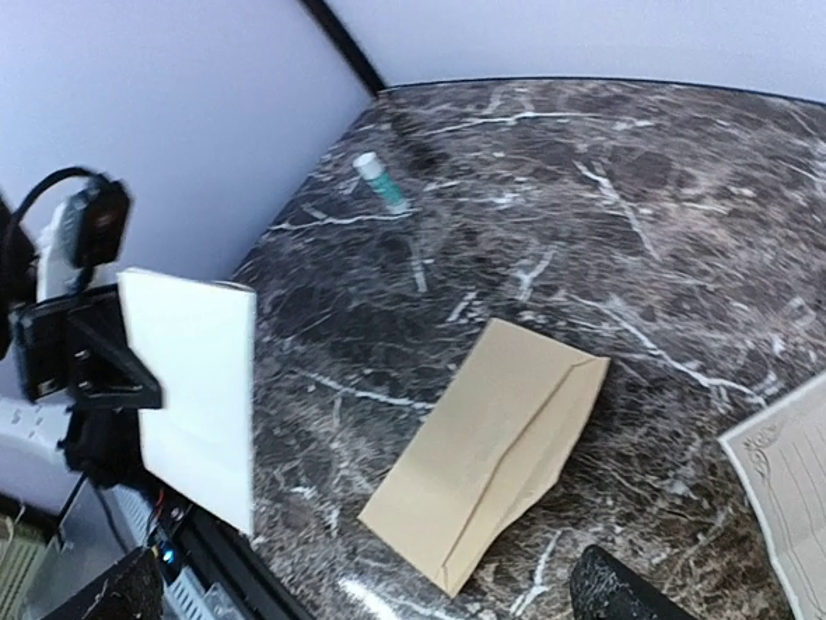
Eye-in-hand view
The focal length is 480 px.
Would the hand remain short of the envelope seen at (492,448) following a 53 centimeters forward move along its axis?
no
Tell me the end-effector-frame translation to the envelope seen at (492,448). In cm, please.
10.0 centimeters to the right, 15.2 centimeters down, 23.2 centimeters forward
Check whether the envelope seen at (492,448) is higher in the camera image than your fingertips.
yes
